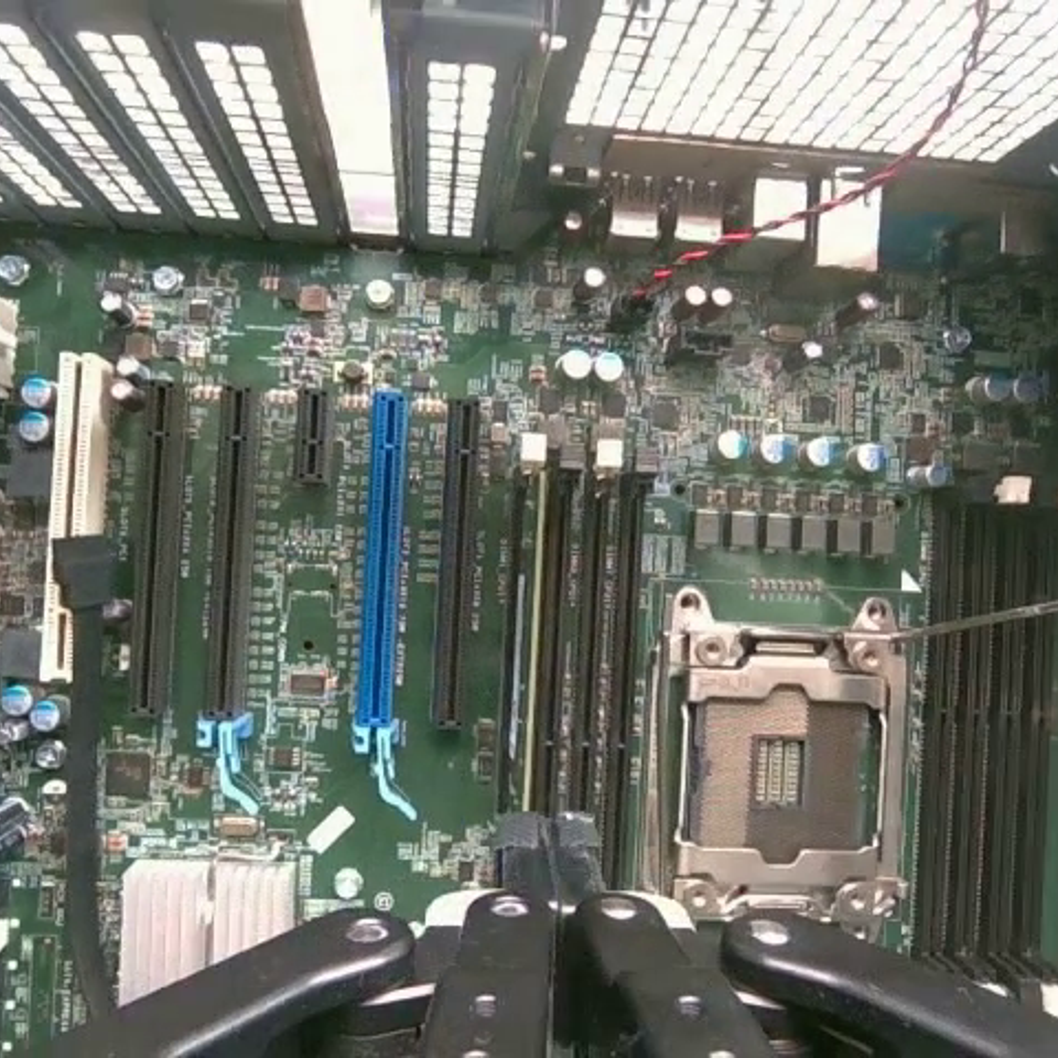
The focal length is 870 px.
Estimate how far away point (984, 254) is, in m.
0.240
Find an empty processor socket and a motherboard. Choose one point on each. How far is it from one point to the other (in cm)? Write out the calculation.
Empty processor socket: at (776, 761), depth ≈ 25.0 cm
Motherboard: at (322, 554), depth ≈ 24.3 cm
Difference across the image ≈ 14.3 cm
Depth difference = 25.0 - 24.3 = 0.7 cm
Distance = sqrt(difference across the image^2 + depth difference^2) = sqrt(14.3^2 + 0.7^2) = 14.3 cm
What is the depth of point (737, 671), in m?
0.244
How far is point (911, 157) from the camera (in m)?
0.216
